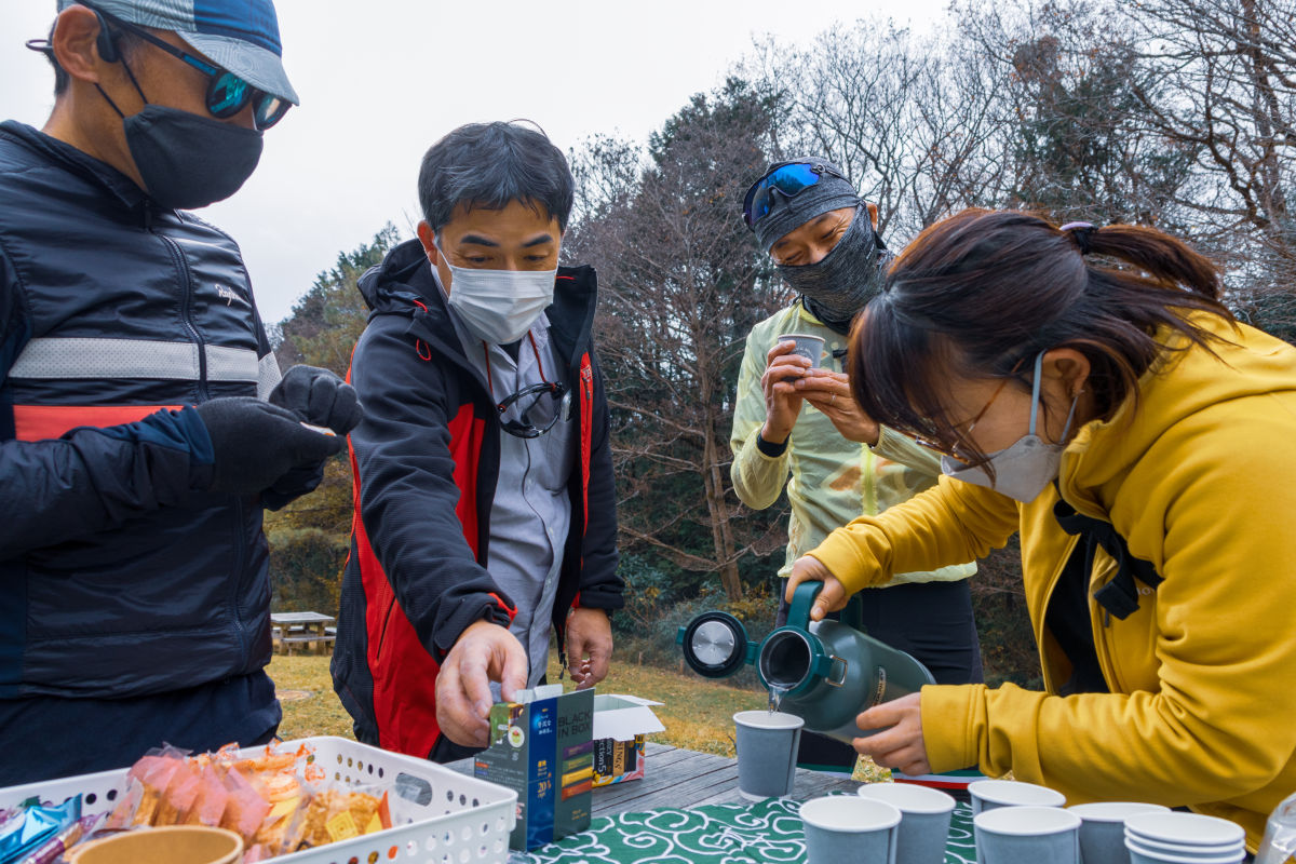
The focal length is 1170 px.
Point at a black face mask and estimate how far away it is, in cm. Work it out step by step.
Pixel: (188, 154)
Edges: (96, 85), (251, 175)
Span in the image = √((251 − 96)² + (175 − 85)²) = 179 px
Real span ≈ 16.7 cm
Distance from the camera = focal length × real span ÷ span in the image = 1170 × 16.7 ÷ 179 = 109.2 cm
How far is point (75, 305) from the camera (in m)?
1.000
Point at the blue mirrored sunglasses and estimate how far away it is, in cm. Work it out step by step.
Pixel: (221, 84)
Edges: (105, 15), (279, 121)
Span in the image = √((279 − 105)² + (121 − 15)²) = 204 px
Real span ≈ 19.1 cm
Distance from the camera = focal length × real span ÷ span in the image = 1170 × 19.1 ÷ 204 = 109.5 cm
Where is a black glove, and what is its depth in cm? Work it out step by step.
Pixel: (258, 443)
Edges: (207, 434), (338, 450)
Span in the image = √((338 − 207)² + (450 − 434)²) = 132 px
Real span ≈ 11.1 cm
Distance from the camera = focal length × real span ÷ span in the image = 1170 × 11.1 ÷ 132 = 98.4 cm
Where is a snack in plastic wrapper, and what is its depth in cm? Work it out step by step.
Pixel: (337, 818)
Edges: (289, 833), (387, 804)
Span in the image = √((387 − 289)² + (833 − 804)²) = 102 px
Real span ≈ 7.2 cm
Distance from the camera = focal length × real span ÷ span in the image = 1170 × 7.2 ÷ 102 = 82.6 cm
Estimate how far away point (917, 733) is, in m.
0.937
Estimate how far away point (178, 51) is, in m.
1.052
